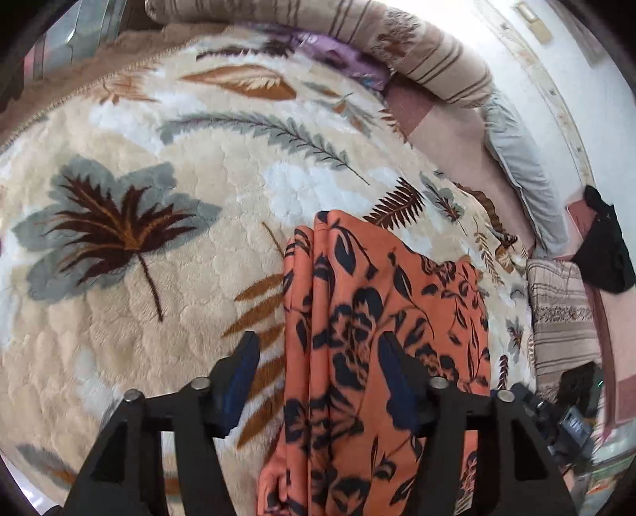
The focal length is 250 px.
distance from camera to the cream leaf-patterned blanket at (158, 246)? 0.130m
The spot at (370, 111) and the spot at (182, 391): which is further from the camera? the spot at (370, 111)
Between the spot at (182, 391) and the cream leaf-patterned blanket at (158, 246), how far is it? 0.099m
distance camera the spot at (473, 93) 0.292m
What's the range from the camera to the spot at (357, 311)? 0.147m
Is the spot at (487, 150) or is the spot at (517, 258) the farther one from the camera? the spot at (517, 258)
